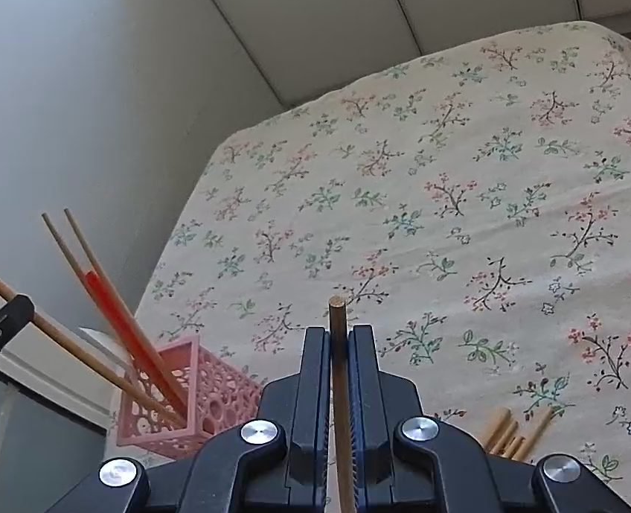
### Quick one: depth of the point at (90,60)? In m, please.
around 0.635m

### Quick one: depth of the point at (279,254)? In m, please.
around 0.487m

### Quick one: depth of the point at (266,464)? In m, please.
around 0.078m

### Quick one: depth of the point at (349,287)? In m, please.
around 0.420m

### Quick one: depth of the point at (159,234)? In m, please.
around 0.748m

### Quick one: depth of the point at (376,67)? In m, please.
around 1.047m

